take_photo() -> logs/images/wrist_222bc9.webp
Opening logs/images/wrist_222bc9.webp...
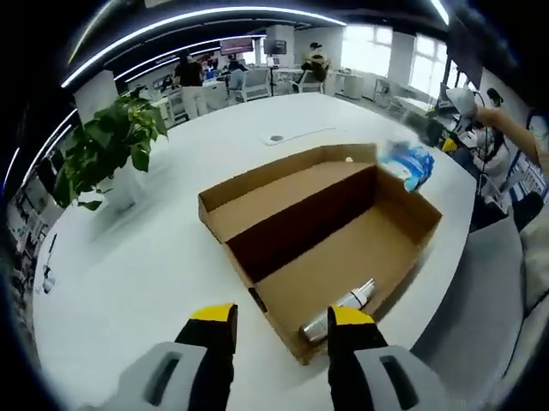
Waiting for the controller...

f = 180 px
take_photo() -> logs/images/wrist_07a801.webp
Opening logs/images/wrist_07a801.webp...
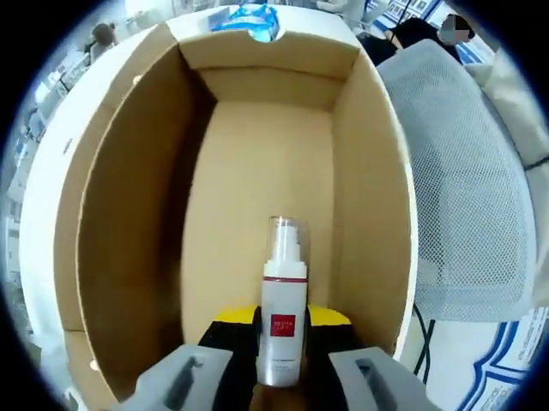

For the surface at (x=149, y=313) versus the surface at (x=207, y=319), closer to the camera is the surface at (x=149, y=313).
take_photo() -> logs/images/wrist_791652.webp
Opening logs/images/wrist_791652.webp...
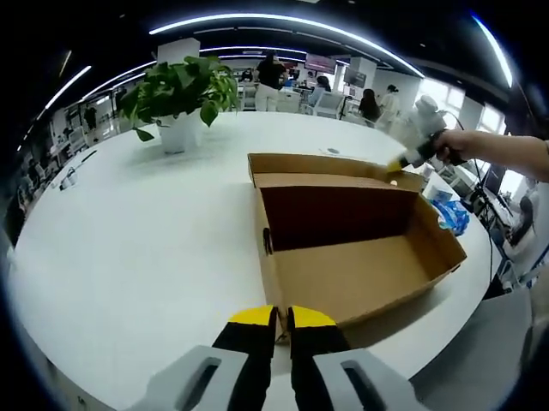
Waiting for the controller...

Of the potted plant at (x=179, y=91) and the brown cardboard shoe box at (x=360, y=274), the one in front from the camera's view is the brown cardboard shoe box.
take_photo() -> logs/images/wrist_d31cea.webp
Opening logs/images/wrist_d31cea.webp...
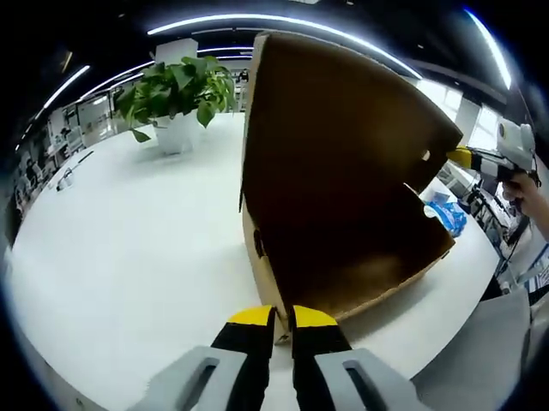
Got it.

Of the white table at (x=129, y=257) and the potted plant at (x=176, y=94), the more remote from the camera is the potted plant.
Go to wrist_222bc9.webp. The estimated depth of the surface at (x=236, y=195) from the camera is 33.7 centimeters.
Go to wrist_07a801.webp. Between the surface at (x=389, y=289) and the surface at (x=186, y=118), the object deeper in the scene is the surface at (x=186, y=118).
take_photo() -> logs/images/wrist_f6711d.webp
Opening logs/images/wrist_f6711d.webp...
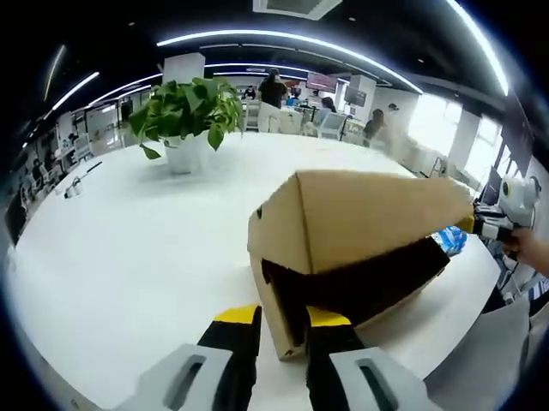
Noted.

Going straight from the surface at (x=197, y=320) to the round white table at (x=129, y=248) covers 20.7 centimeters.
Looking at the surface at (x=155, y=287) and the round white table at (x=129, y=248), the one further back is the round white table at (x=129, y=248).
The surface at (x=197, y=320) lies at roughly 19.0 centimeters from the camera.
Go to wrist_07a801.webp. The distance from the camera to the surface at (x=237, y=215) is 14.2 centimeters.
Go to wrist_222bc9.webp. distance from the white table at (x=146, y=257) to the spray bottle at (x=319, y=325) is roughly 33.4 centimeters
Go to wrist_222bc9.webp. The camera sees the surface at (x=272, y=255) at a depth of 25.6 centimeters.
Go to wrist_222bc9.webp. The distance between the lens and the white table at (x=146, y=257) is 28.1 centimeters.
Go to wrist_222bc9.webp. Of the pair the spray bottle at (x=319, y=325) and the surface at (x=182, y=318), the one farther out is the surface at (x=182, y=318).
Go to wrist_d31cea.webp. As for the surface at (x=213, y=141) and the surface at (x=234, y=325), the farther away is the surface at (x=213, y=141).
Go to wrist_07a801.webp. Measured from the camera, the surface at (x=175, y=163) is 13.0 centimeters away.
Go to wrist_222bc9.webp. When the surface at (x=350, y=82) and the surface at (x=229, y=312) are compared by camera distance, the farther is the surface at (x=350, y=82).
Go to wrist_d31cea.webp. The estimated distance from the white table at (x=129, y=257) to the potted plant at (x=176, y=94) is 36.2 centimeters.
